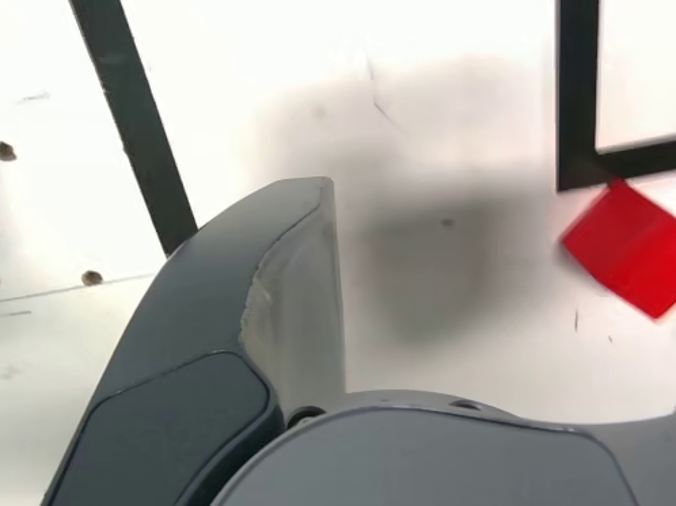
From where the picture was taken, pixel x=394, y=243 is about 25.9 cm away.
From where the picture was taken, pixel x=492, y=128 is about 23.5 cm away.
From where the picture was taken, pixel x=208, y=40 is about 21.1 cm away.
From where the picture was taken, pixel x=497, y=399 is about 31.1 cm away.
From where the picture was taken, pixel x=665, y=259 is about 22.3 cm away.
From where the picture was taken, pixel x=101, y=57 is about 21.1 cm away.
